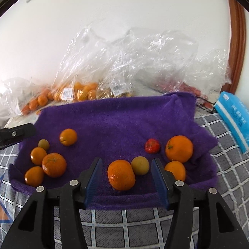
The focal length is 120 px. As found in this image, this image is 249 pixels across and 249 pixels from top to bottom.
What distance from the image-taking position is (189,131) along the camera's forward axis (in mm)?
180

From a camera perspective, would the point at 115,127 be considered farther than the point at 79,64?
No

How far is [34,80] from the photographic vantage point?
0.368 m

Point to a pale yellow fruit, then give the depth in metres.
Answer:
[140, 165], 0.149 metres

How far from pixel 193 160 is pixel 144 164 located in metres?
0.077

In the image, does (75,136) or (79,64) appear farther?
(79,64)

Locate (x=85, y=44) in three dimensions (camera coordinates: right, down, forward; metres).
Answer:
(-0.109, -0.221, 0.256)

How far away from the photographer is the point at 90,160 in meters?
0.181

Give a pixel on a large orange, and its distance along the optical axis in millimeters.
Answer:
[121, 175], 128 millimeters

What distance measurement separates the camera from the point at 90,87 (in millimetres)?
322

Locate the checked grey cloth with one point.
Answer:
(239,172)

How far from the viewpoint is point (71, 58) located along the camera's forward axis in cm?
28.4

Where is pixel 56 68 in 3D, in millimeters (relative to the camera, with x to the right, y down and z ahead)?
(-256, -213, 351)

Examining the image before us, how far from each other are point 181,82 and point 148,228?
313mm

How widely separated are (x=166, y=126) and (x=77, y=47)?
1.015 feet

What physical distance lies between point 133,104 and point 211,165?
0.195m

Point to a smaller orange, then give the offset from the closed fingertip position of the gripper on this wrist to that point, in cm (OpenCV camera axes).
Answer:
(175, 170), offset (6.1, 1.5, 0.6)

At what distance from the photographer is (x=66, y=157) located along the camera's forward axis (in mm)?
185

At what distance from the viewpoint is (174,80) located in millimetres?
263

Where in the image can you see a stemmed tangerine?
(179, 149)

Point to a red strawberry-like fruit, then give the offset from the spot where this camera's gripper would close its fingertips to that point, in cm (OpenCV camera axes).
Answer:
[152,146], offset (3.8, -1.0, 4.8)

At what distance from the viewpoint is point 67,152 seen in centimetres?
19.4

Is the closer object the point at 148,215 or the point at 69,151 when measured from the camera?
the point at 148,215
